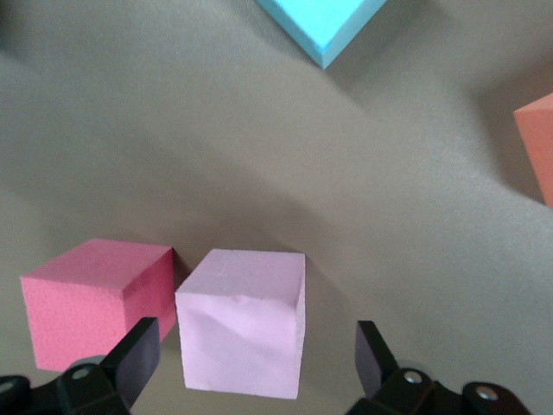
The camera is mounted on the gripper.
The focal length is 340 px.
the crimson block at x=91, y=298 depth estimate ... 17.5 cm
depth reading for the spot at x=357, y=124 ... 19.1 cm
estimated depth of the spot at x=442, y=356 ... 22.2 cm
